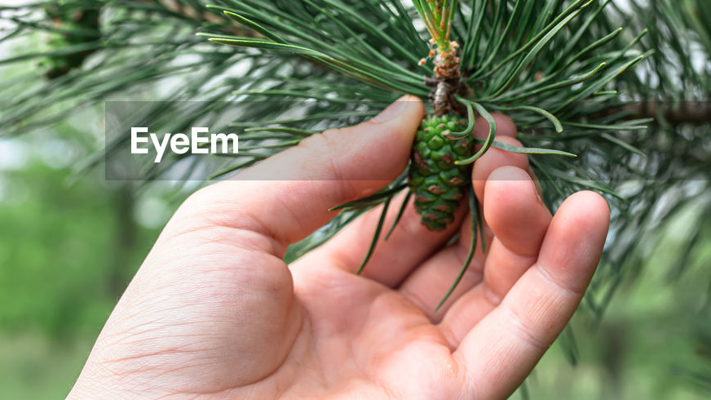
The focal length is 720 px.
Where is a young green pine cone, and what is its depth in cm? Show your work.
Location: (438, 169)
Edges: (434, 229), (443, 115)
Size in the image = √((443 - 434)² + (229 - 115)²) = 114 px
Real size ≈ 3.4 cm
Depth = focal length · real size / size in the image = 720 · 3.4 / 114 = 21.5 cm
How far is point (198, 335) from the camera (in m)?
0.24
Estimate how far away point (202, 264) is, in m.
0.24
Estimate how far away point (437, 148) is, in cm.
20.8
